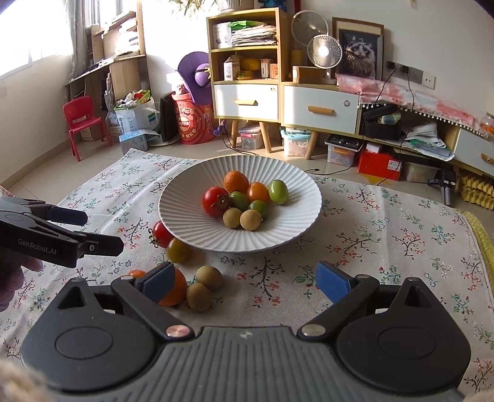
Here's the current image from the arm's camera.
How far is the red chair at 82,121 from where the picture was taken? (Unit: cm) Somewhere near 154.0 centimetres.
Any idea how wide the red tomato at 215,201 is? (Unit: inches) Roughly 1.4 inches.
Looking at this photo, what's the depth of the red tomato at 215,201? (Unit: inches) Looks like 10.9 inches.
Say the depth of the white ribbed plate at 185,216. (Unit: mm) Roughly 278 millimetres.
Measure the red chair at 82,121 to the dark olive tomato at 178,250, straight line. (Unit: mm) Just about 2056 millimetres.
